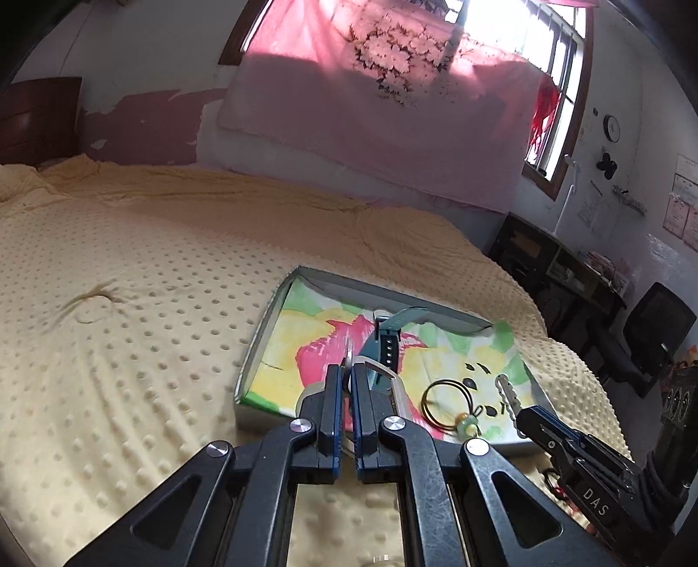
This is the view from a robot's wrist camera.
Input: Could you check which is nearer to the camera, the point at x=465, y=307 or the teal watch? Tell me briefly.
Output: I'd say the teal watch.
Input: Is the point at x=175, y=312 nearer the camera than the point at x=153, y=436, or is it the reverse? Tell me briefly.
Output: The point at x=153, y=436, I think.
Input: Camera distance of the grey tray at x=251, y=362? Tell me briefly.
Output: Somewhere near 20.8 cm.
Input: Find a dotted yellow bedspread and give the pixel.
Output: x=131, y=305
